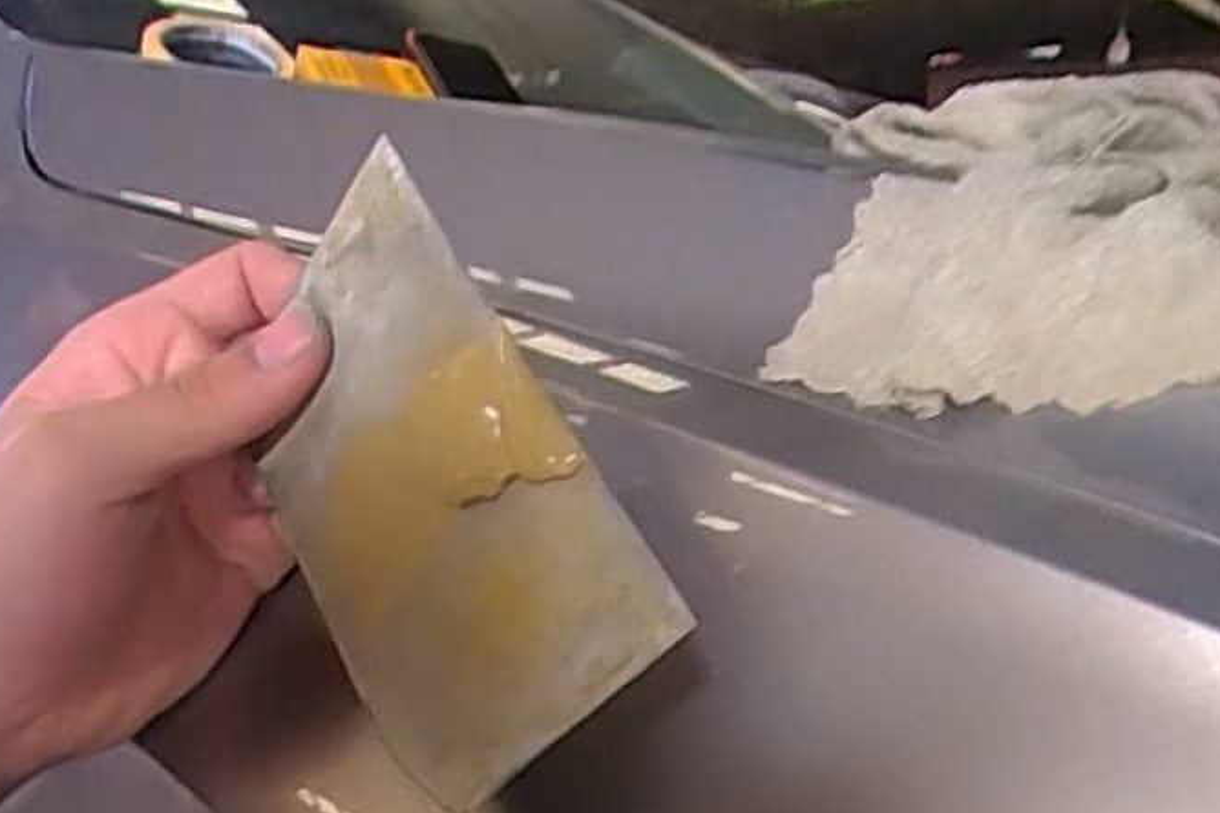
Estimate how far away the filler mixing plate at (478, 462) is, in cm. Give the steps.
Opposite edges: (320, 236), (615, 697)
True size ≈ 12.0 cm
Size in the image = √((615 - 320)² + (697 - 236)²) = 547 px
Focal length ≈ 1200 px
Distance = focal length · true size / size in the image = 1200 · 12.0 / 547 = 26.3 cm
